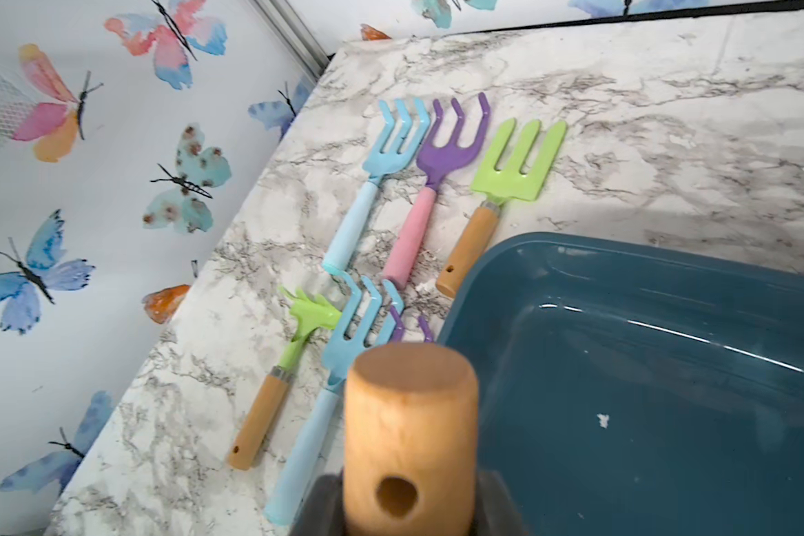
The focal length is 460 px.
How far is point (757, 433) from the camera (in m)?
0.26
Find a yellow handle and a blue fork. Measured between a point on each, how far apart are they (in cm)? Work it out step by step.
Yellow handle: at (476, 235), depth ≈ 39.7 cm
Blue fork: at (311, 448), depth ≈ 39.6 cm
Offset in the image plane ≈ 22.1 cm
Depth offset = 39.7 - 39.6 = 0.1 cm
Total distance = √(offset in the image plane² + depth offset²) = √(22.1² + 0.1²) = 22.1 cm
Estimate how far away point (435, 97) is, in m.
0.54
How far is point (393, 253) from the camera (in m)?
0.45
